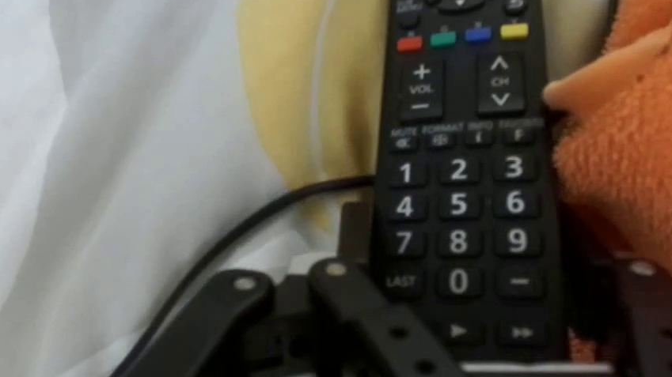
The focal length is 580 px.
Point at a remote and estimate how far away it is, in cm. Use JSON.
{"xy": [465, 262], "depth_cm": 15.2}
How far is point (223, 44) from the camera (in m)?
0.200
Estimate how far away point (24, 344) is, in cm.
16.7
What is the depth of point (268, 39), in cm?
18.2
